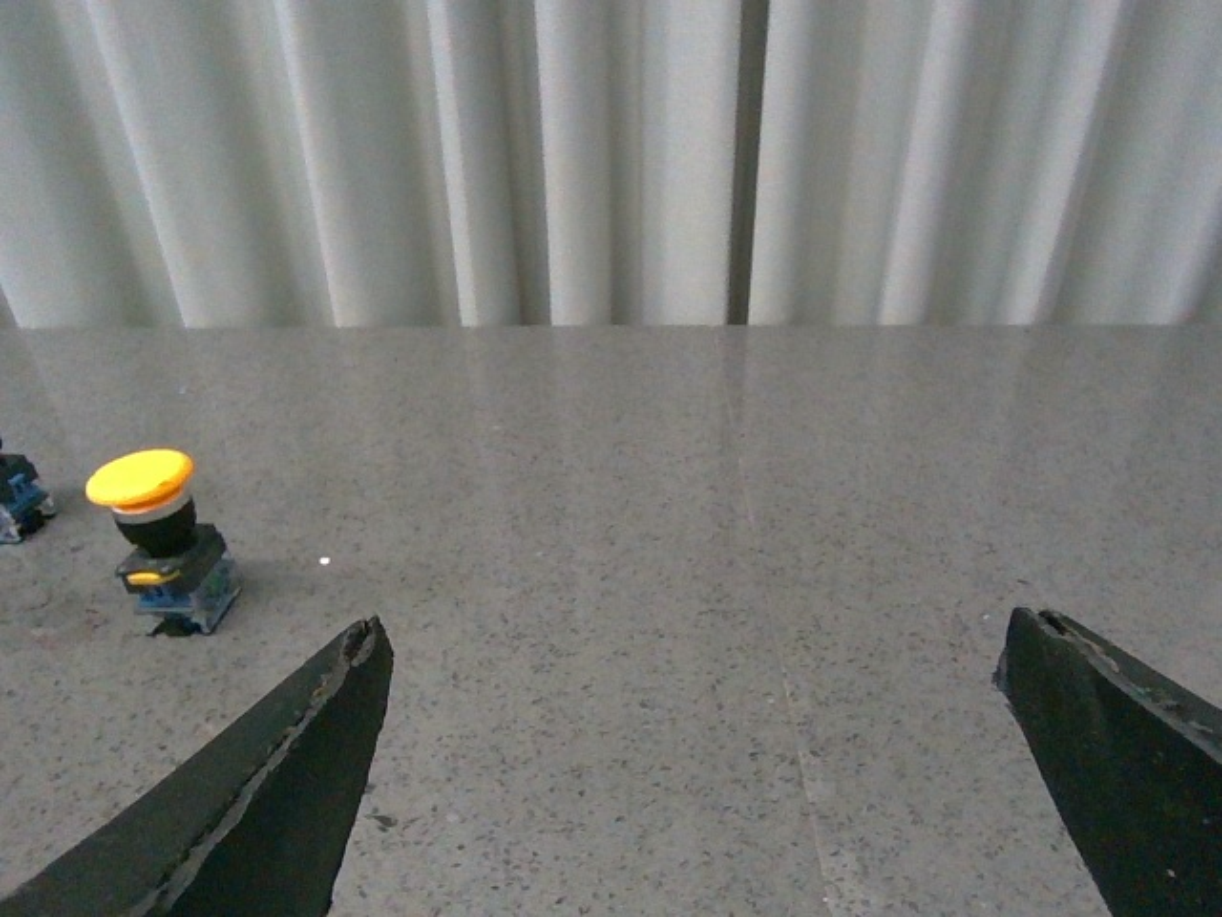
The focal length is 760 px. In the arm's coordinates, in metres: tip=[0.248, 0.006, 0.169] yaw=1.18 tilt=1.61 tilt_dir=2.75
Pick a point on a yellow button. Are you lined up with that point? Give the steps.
Yellow button: at (138, 482)
Spot straight below the gripper: below the picture
Offset right in the picture ≈ -0.204 m
Offset up in the picture ≈ 0.190 m
Picture right, in the arm's axes = (cos(yaw), sin(yaw)) = (cos(1.18), sin(1.18)) = (0.381, 0.925)
Picture up, in the arm's axes = (-sin(yaw), cos(yaw)) = (-0.925, 0.381)
Move = offset right · picture right + offset up · picture up = -0.204 · (0.381, 0.925) + 0.190 · (-0.925, 0.381) = (-0.253, -0.116) m
New position = tip + move = (0.248, 0.006) + (-0.253, -0.116) = (-0.005, -0.110) m
Distance to move = √((-0.253)² + (-0.116)²) = 0.278 m
Lined up (within 0.02 m)? 0.278 ≥ 0.02, so no
